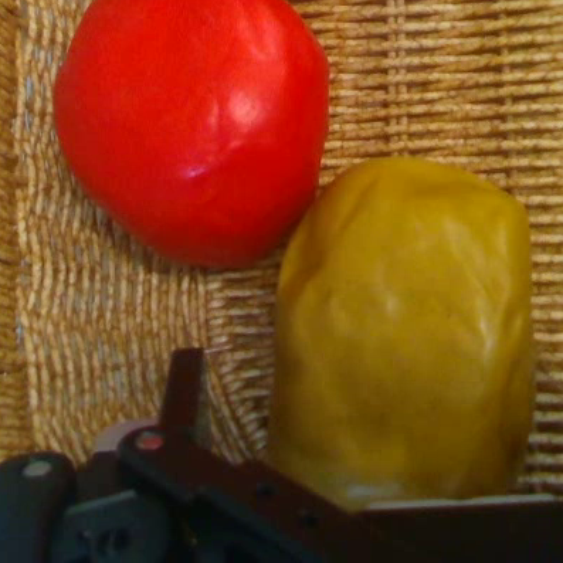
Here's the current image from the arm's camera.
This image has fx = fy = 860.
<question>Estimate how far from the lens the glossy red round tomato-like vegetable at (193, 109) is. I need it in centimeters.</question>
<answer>roughly 19.8 centimeters</answer>
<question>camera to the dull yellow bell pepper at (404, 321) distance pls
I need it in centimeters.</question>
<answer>roughly 18.3 centimeters</answer>
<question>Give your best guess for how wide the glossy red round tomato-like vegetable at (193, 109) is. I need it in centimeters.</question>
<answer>roughly 7.4 centimeters</answer>
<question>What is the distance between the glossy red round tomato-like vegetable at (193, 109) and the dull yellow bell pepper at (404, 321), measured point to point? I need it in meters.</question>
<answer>roughly 0.067 meters</answer>
